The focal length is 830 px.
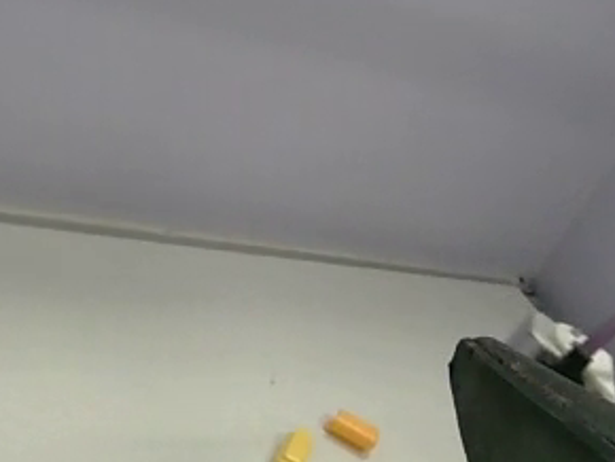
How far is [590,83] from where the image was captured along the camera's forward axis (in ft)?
3.27

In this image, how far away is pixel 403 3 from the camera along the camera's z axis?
2.745ft

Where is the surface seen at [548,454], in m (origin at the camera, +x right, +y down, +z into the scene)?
(0.031, 0.029, 0.108)

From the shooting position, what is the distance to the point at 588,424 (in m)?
0.10

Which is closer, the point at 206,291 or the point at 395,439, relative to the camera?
the point at 395,439

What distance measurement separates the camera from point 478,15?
2.883 feet

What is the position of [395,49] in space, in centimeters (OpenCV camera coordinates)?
(8.8, -18.5, 86.8)

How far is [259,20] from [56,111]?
0.689 ft

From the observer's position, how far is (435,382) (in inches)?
33.45

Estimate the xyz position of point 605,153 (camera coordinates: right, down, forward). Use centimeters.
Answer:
(37.3, -9.6, 108.1)

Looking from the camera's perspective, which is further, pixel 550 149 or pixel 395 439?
pixel 550 149

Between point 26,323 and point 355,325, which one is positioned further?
point 355,325

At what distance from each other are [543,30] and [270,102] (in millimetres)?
312

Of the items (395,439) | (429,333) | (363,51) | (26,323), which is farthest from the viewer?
(429,333)

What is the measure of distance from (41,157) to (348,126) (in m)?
0.33

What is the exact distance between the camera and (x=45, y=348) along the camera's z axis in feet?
2.10

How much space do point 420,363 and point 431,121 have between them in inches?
10.69

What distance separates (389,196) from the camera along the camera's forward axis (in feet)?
3.26

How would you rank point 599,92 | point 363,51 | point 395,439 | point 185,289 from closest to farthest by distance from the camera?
1. point 395,439
2. point 185,289
3. point 363,51
4. point 599,92

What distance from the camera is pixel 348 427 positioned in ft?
2.31

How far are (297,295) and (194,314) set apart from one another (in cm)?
14.3

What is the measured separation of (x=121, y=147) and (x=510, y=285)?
569mm

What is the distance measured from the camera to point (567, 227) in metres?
1.15
